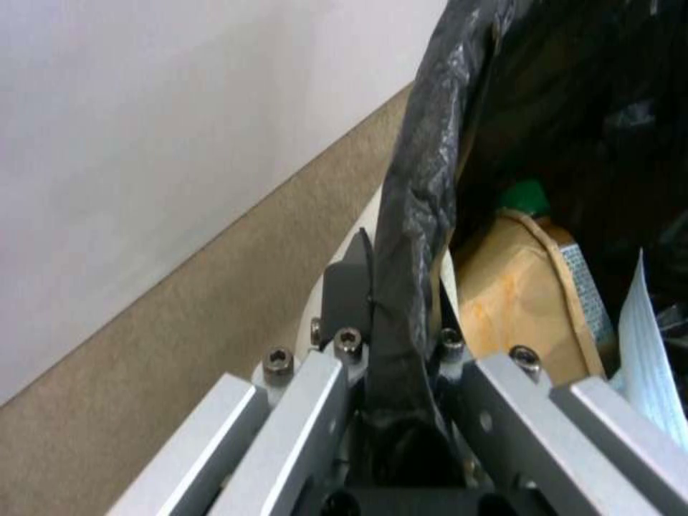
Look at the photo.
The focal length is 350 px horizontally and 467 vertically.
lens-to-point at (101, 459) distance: 0.400 m
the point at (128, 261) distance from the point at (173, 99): 0.163 m
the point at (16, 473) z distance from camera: 0.383 m
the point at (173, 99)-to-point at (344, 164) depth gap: 0.236 m
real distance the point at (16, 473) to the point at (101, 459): 0.081 m
